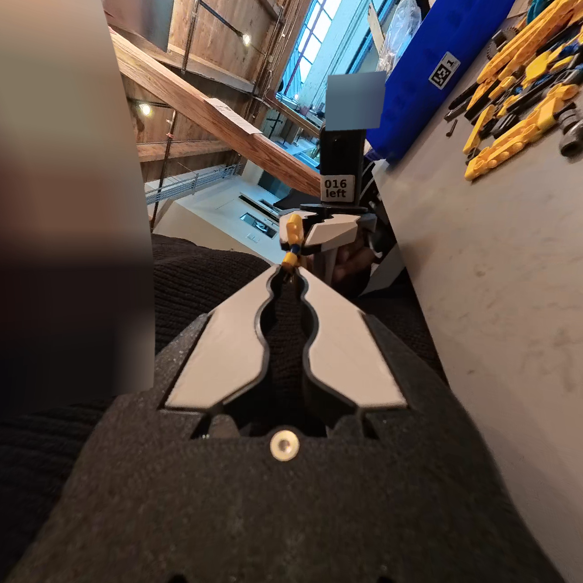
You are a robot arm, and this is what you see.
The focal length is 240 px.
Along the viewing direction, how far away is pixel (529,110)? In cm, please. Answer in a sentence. It's about 18.2 centimetres away.
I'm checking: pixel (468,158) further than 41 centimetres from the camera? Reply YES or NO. NO
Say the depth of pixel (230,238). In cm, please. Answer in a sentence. Its depth is about 436.6 centimetres.
